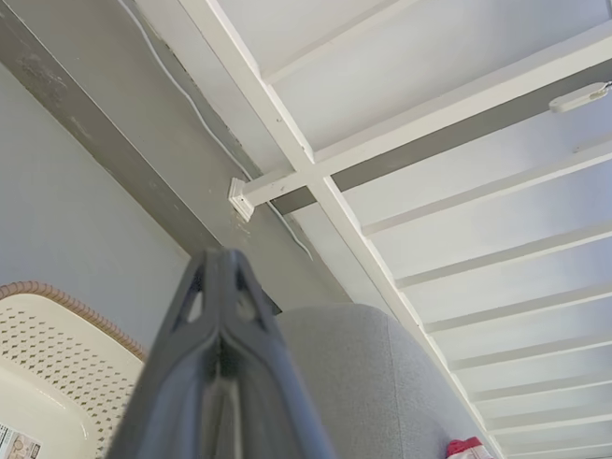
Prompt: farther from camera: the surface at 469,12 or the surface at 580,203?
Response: the surface at 580,203

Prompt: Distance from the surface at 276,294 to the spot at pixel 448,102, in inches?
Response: about 18.1 inches

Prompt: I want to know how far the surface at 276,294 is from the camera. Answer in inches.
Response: about 37.0 inches

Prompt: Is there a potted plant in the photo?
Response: No, there isn't.

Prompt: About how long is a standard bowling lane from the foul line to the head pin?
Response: It is about 18 metres, or 60 feet, long.

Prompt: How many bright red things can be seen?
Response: Just one.

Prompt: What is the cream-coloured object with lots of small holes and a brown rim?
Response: It is a basket.

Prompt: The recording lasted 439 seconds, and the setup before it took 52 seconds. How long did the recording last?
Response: The recording lasted 439 seconds.

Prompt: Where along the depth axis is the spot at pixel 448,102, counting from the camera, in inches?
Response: about 31.0 inches

